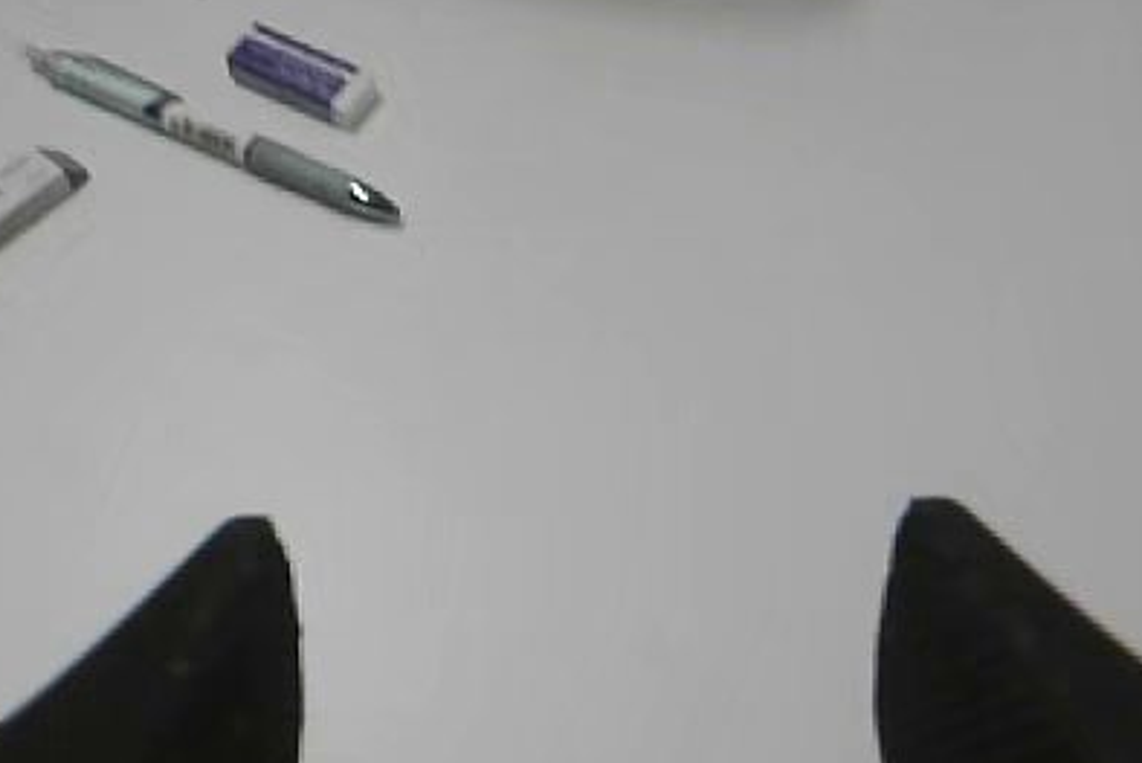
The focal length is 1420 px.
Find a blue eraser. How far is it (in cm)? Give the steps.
Location: (288, 71)
Edge pixels: (235, 48), (371, 106)
Apparent size = sqrt((371 - 235)**2 + (106 - 48)**2) = 148 px
Real size ~ 5.1 cm
Depth = focal length * real size / apparent size = 1420 * 5.1 / 148 = 48.9 cm
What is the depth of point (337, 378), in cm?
42.6
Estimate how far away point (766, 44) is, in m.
0.513
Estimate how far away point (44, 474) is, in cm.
40.5
